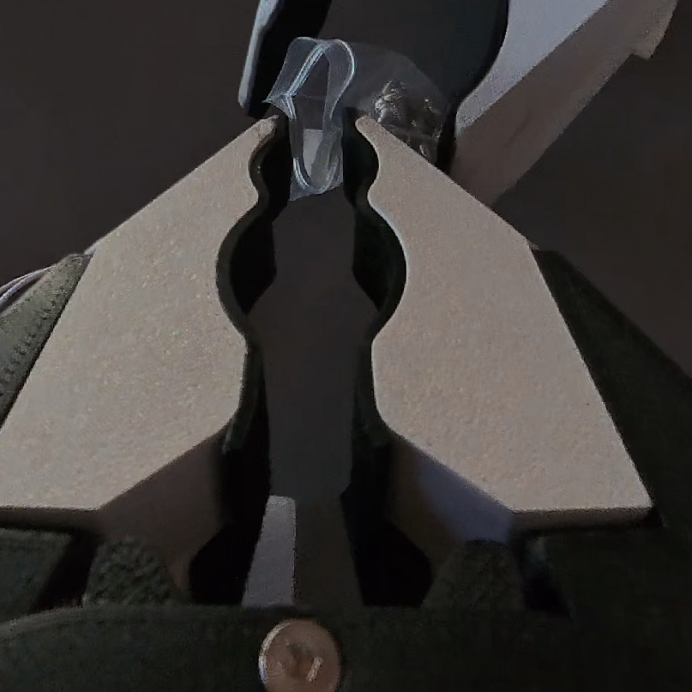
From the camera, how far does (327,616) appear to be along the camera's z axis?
0.060 metres

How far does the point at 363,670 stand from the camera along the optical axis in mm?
57

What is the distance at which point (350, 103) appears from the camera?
0.132 metres

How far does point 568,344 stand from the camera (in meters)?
0.084

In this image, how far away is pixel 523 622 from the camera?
0.060m

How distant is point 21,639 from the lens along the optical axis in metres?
0.058

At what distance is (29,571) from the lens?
6.5 cm

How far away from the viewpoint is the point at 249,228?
0.326 ft
